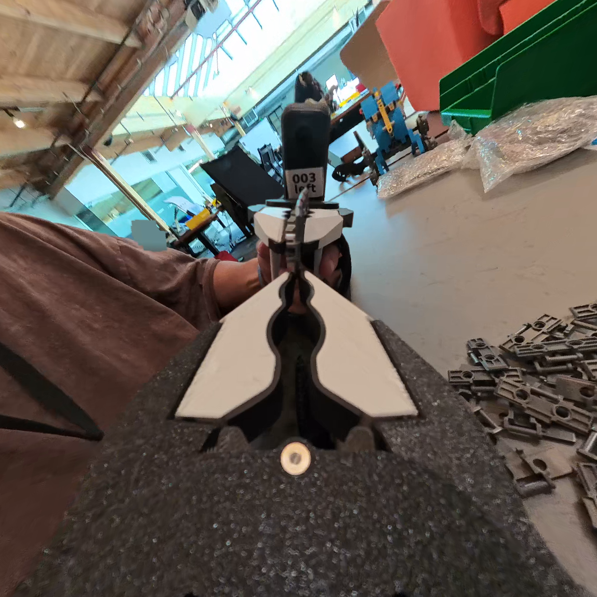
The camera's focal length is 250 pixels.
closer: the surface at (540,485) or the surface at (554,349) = The surface at (540,485)
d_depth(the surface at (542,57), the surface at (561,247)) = 9.9 cm
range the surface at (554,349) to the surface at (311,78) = 201.2 cm
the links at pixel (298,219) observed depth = 13.2 cm
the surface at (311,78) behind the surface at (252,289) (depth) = 114.3 cm
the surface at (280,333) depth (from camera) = 10.7 cm
